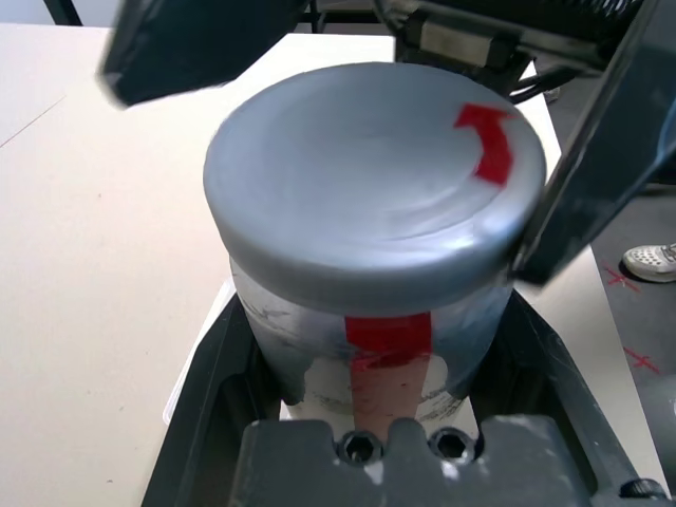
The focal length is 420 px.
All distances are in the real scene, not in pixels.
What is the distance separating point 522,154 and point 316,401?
66mm

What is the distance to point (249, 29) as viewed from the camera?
98 millimetres

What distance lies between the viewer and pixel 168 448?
75mm

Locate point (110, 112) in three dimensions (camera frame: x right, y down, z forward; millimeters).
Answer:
(-267, -165, 478)

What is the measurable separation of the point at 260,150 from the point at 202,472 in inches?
2.30

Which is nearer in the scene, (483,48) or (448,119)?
(448,119)

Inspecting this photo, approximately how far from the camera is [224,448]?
3.29 inches

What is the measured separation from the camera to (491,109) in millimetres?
79

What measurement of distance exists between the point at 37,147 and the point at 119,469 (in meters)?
0.362

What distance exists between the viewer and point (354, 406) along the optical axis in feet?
0.295

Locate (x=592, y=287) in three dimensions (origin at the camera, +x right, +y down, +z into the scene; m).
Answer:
(0.185, 0.024, 0.307)

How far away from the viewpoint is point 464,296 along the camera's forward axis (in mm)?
68

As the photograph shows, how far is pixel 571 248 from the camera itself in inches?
2.46

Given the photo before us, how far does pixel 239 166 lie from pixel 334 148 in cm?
1.7

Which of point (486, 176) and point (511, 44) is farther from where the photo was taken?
point (511, 44)

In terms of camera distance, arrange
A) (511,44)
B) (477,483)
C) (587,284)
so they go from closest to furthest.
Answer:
(477,483)
(511,44)
(587,284)

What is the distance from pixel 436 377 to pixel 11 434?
0.861 ft

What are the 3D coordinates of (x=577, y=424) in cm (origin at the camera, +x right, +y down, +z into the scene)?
(4.3, 3.1, 7.5)

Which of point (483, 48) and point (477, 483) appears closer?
point (477, 483)

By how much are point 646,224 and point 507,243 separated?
1.639m

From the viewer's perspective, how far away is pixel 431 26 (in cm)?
11.0

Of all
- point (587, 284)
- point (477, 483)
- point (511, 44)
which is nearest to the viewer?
point (477, 483)

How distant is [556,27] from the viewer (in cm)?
9.8
